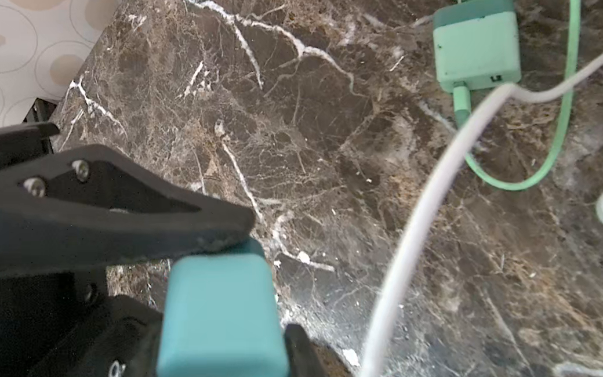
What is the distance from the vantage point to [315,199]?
11.82 inches

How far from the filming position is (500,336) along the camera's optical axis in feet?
0.785

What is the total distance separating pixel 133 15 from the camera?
0.468 meters

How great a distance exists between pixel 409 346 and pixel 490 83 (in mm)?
151

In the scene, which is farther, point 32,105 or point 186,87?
point 32,105

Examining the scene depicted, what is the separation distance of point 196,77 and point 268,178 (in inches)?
5.63

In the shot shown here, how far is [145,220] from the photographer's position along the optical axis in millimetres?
102

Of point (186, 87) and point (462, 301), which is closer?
point (462, 301)

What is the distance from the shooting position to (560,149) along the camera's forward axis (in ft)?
0.777

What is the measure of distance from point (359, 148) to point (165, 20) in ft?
0.969

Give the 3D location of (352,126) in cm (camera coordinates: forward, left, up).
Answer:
(29.4, -3.5, 4.4)

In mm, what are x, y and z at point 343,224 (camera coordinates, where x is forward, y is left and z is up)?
(288, -26, -21)

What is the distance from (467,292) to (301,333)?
17.8cm

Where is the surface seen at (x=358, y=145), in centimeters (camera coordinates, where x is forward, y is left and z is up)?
(29.1, -3.8, 3.1)

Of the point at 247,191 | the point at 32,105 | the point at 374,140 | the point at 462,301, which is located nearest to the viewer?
the point at 462,301

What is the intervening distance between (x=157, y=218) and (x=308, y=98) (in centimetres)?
22.9

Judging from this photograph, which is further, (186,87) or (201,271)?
(186,87)

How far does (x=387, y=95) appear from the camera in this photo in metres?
0.285

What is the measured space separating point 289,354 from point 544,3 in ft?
0.833

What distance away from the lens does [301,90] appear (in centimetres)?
32.0

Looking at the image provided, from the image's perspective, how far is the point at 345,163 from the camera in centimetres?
29.3

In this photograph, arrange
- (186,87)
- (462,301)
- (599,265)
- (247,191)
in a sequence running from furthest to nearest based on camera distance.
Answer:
1. (186,87)
2. (247,191)
3. (462,301)
4. (599,265)

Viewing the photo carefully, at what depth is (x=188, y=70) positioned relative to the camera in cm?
39.4
